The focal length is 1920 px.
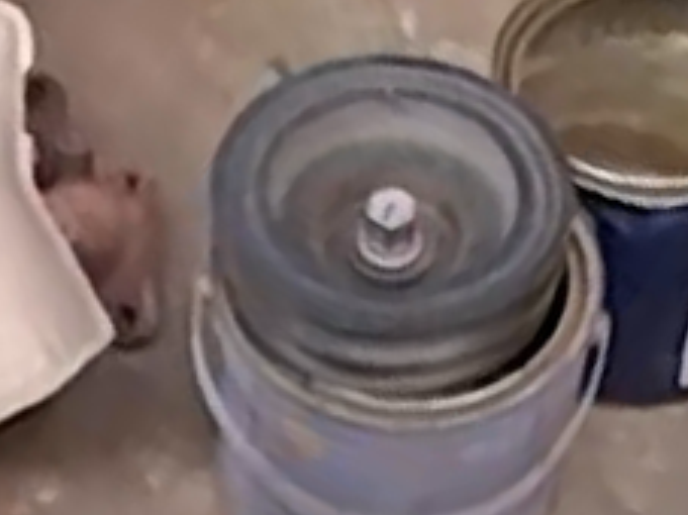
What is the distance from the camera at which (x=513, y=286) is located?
735 millimetres

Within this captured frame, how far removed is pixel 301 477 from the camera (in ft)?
2.496

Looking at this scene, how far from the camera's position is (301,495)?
0.756 meters

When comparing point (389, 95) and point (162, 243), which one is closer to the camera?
point (389, 95)

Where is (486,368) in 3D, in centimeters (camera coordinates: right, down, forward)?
(5.6, 4.4, 76.0)

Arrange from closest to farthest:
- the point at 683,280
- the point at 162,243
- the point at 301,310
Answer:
the point at 301,310, the point at 683,280, the point at 162,243

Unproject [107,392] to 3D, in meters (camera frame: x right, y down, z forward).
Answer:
(-0.112, 0.064, 0.911)

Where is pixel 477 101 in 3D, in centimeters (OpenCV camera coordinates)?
(5.5, -6.4, 78.6)

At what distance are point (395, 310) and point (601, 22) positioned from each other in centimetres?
28.4

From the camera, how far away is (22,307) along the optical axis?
81.5 cm

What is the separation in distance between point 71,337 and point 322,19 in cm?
36.3

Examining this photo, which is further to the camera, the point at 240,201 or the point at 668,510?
the point at 668,510

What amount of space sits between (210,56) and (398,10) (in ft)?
0.376

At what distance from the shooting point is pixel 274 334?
75.8 centimetres

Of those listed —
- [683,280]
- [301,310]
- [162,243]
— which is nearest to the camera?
[301,310]

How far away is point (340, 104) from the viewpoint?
791 millimetres

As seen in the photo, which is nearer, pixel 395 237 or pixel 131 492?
pixel 395 237

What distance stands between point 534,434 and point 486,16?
416 millimetres

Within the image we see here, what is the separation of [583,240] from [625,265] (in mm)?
33

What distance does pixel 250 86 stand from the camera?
42.87 inches

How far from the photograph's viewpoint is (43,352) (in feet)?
2.628

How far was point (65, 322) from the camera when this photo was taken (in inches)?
32.22

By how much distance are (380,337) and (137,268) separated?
0.239 meters
